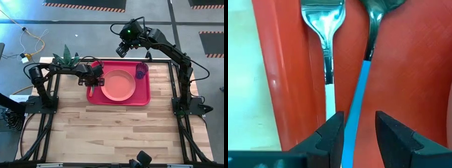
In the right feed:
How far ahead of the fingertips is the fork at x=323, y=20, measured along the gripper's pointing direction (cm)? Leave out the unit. 1.2
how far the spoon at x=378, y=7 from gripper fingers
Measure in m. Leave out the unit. 0.073
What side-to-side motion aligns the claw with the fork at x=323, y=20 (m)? left by 0.024
